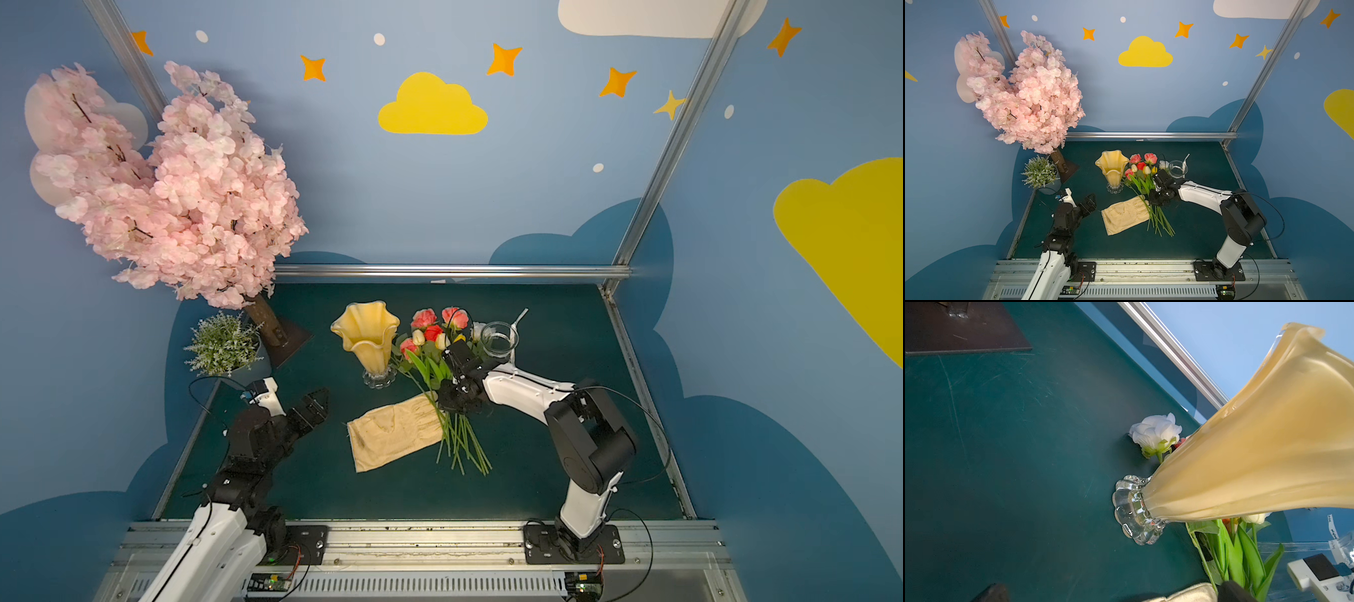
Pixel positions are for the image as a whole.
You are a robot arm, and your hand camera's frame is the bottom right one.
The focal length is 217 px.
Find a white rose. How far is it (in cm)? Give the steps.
Position in the image: (1156, 433)
Edges: (1141, 448), (1175, 422)
Size in pixels = √((1175 − 1141)² + (448 − 422)²) = 43 px
Real size ≈ 5.9 cm
Distance = focal length × real size / size in pixels = 217 × 5.9 / 43 = 29.8 cm
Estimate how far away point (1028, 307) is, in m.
0.307
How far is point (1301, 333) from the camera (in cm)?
12.4
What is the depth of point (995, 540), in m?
0.172
